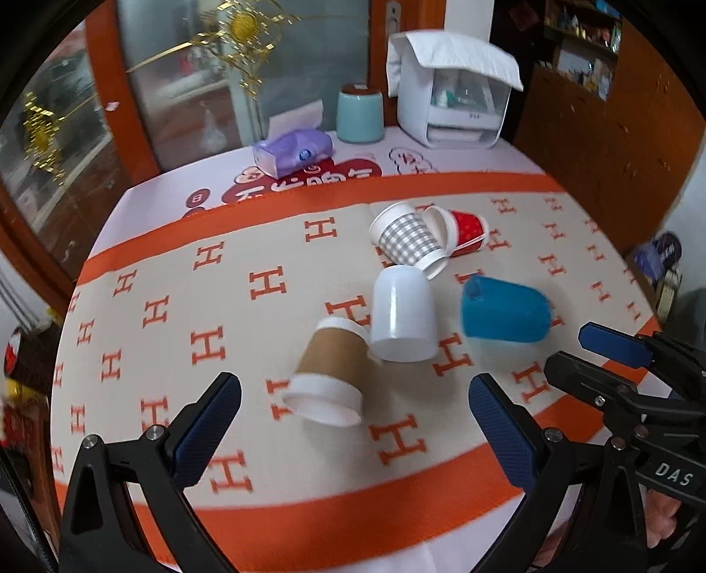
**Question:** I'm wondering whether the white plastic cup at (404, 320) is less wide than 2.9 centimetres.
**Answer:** No.

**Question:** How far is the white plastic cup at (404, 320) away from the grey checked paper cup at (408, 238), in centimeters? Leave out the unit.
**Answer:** 10.6

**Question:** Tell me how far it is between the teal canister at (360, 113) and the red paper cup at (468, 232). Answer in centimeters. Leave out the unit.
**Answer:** 38.4

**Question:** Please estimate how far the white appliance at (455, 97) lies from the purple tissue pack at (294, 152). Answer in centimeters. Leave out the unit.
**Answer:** 38.1

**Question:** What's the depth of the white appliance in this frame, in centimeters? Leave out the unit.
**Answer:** 45.0

